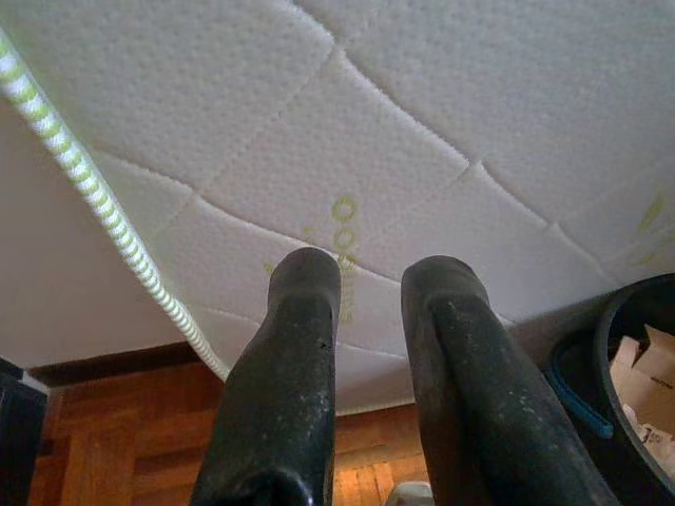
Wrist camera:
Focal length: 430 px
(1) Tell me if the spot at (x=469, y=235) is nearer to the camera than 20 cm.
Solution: no
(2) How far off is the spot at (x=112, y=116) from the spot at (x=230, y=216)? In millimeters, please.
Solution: approximately 78 mm
